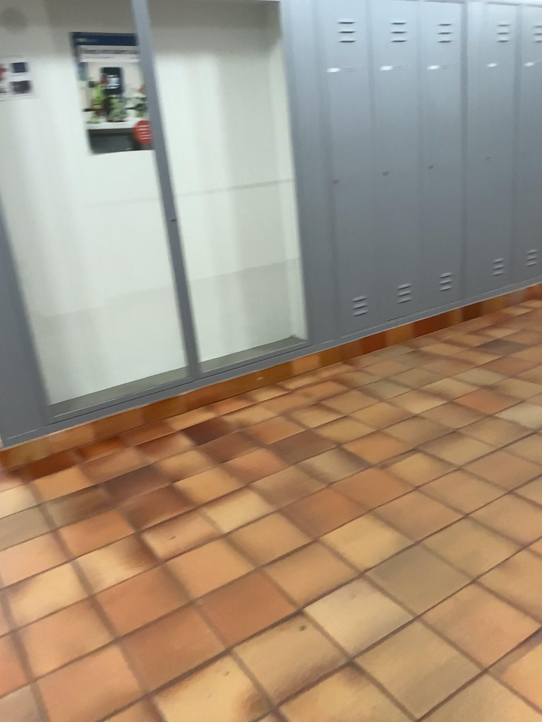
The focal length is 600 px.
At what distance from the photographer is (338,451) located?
279 centimetres

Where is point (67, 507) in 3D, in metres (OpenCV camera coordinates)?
(-0.87, 0.67, 2.57)

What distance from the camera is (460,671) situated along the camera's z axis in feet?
5.22

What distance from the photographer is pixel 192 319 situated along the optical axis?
12.1ft

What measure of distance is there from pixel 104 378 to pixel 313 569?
2000mm

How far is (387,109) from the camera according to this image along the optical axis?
12.5 feet

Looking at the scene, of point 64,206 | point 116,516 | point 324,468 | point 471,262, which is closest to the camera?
point 116,516

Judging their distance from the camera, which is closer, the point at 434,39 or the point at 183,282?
the point at 183,282

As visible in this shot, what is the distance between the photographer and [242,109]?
12.0 feet

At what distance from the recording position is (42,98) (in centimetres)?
306

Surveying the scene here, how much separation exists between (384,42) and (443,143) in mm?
850

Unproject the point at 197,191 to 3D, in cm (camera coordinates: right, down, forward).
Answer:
(-44, -98, 363)

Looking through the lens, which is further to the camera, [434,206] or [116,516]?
[434,206]

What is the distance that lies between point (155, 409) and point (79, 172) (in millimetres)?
1368

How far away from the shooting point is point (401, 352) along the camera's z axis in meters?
3.96

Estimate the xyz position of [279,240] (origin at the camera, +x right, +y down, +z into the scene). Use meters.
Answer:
(0.06, -0.76, 3.99)

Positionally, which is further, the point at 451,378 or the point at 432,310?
the point at 432,310

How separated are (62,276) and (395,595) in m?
2.41

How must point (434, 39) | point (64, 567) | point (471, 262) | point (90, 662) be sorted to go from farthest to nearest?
point (471, 262), point (434, 39), point (64, 567), point (90, 662)

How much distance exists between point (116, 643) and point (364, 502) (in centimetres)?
105

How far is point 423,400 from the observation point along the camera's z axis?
3.23 meters

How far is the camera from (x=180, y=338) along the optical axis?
142 inches

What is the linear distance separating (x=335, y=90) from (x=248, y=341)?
1644mm
